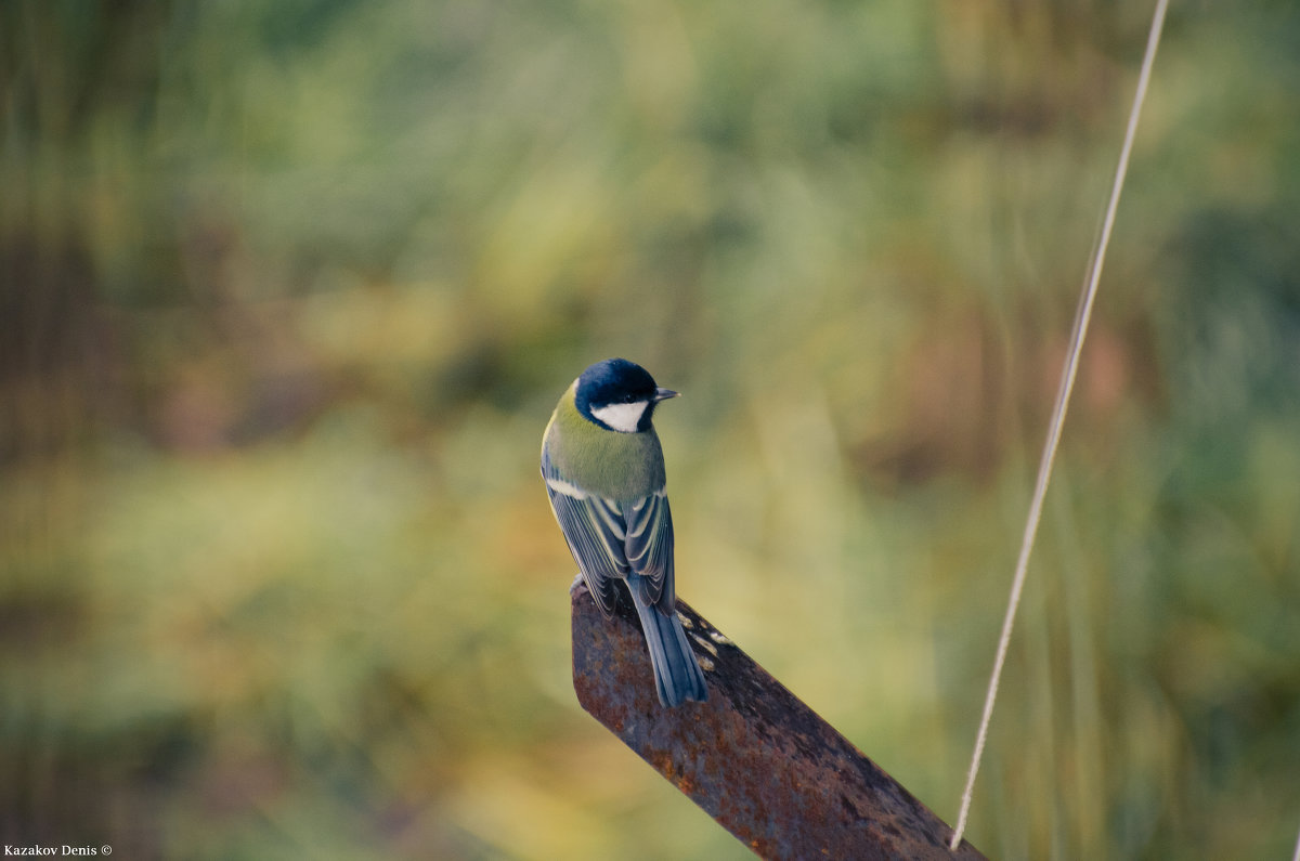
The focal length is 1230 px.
### How far is point column 675, row 720 from me, looking through this camera (mm)?
287 millimetres

### Give me the difference in range between point column 616, row 387 and point column 704, row 734, the first being farther. Answer in mm.
180 millimetres

### So how far away from us is the bird at pixel column 620, row 510 in this picture (mm)?
438 millimetres

### Taking 200 millimetres as the threshold, is point column 598, row 461 beyond it from the camera? Reply YES or NO.
YES

### Can you measure the bird at pixel column 620, row 510 to point column 598, row 461 (mm)?
30 millimetres

